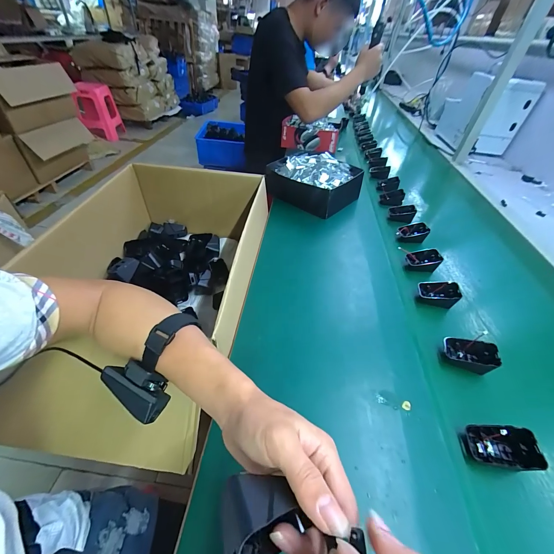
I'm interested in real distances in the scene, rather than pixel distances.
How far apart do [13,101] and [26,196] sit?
0.674 m

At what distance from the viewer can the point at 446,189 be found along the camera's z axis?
4.178 ft

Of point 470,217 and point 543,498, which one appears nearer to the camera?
point 543,498

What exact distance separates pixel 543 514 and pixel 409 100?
2283 mm

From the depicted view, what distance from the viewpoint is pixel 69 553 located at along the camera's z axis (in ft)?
0.924

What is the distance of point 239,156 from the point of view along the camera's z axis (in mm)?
1725

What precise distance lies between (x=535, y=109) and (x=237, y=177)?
4.306ft

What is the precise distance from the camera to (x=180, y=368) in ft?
0.842

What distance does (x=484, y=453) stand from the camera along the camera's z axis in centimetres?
32.3

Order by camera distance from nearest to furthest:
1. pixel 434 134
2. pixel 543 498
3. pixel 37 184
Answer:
1. pixel 543 498
2. pixel 434 134
3. pixel 37 184

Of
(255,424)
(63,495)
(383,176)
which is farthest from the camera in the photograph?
(383,176)

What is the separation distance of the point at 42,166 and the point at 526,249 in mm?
2819

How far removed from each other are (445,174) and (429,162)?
357 millimetres

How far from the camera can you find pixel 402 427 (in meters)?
0.342

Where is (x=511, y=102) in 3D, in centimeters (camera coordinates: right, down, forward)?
(97.6, -72.6, 108.4)

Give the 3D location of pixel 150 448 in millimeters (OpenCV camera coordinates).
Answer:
(-171, 232, 352)

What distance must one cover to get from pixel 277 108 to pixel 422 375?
4.422ft

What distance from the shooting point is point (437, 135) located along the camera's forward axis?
4.784ft

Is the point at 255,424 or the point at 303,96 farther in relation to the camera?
the point at 303,96

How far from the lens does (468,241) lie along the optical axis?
1.136m

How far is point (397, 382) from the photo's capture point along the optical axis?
1.267 feet

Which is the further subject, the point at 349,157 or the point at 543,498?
the point at 349,157

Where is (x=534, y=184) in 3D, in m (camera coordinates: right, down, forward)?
(1.012, -0.365, 1.022)
